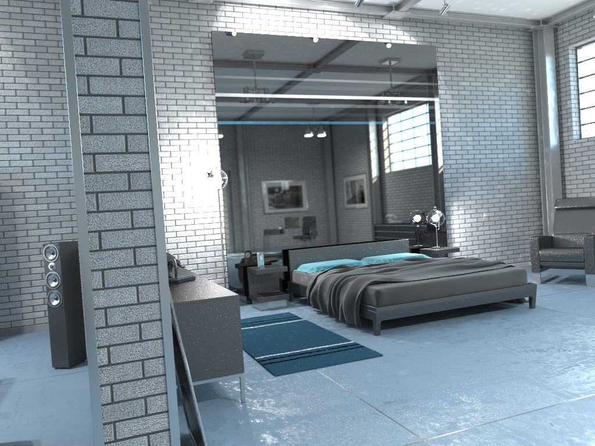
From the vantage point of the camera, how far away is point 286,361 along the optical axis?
4.02 m

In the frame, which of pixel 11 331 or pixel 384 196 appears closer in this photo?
pixel 11 331

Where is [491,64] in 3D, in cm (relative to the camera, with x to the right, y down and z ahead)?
(313, -256, 829)

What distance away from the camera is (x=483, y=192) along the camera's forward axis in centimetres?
823

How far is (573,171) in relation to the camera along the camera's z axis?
327 inches

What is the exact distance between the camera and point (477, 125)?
26.9ft

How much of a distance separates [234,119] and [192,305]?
3.91 m

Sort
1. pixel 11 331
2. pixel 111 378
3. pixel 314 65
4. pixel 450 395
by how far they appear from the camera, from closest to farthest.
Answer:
pixel 111 378, pixel 450 395, pixel 11 331, pixel 314 65

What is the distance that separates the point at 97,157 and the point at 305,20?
584cm

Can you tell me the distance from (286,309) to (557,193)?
513 centimetres

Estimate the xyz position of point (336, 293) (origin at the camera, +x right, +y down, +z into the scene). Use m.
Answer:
(0.40, 0.71, 5.22)

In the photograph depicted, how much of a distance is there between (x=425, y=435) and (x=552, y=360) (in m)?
1.56

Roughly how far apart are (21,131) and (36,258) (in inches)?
56.7

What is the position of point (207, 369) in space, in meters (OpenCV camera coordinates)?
(-0.55, 0.89, 3.14)

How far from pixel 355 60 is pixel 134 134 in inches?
227

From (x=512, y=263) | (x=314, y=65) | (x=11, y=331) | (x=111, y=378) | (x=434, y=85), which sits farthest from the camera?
(x=512, y=263)

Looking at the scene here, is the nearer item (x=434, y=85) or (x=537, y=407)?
(x=537, y=407)

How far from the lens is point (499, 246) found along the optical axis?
329 inches

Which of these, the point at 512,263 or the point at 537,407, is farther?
the point at 512,263

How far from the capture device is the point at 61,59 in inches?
235

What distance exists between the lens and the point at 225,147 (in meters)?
6.53

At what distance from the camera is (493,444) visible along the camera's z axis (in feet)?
8.12

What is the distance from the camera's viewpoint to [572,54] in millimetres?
8266
